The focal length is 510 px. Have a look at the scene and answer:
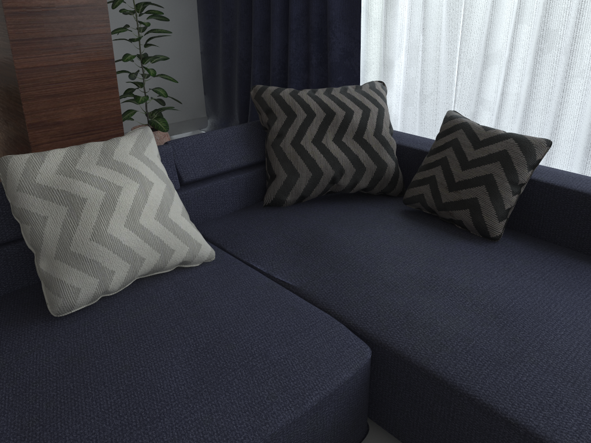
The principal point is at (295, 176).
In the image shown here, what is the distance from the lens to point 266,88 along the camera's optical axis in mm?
2039

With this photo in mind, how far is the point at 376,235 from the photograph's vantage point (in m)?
1.70

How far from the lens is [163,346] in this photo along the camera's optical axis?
1.21 meters

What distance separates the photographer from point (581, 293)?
55.3 inches

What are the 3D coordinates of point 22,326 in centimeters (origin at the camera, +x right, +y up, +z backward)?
(-69, -38, -130)

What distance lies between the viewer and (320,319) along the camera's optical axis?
134 centimetres

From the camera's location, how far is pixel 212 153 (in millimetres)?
1916

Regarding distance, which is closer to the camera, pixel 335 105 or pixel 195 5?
pixel 335 105

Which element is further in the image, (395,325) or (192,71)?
(192,71)

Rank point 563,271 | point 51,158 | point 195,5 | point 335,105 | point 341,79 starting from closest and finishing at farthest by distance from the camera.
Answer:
point 51,158 → point 563,271 → point 335,105 → point 341,79 → point 195,5

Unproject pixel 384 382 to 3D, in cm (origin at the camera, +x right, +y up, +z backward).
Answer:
(22, -52, -129)

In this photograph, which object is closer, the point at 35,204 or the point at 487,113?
the point at 35,204

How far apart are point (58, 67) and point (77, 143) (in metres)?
0.38

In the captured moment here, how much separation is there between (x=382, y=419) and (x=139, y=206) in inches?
34.4

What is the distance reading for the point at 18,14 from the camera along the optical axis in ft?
7.17

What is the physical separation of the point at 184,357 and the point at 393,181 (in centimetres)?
114

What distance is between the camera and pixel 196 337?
125cm

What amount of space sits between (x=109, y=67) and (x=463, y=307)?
2.00 m

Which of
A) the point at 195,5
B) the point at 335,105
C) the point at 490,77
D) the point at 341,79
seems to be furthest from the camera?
the point at 195,5

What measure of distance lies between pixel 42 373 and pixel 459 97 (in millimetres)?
2174

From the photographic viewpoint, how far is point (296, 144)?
1.95 m

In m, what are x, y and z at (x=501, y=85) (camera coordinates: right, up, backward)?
(0.97, 0.43, -2.40)

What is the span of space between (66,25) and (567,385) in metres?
2.34
